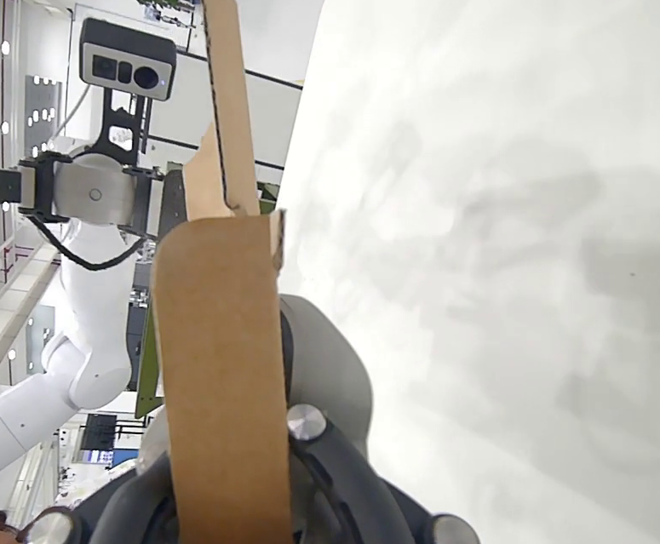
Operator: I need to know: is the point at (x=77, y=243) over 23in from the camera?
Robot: nope
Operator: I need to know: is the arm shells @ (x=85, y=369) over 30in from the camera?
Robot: nope
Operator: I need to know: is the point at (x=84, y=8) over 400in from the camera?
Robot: nope
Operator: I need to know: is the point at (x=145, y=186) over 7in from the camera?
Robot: yep
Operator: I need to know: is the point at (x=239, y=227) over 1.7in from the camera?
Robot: yep
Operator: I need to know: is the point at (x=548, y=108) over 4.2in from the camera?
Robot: yep
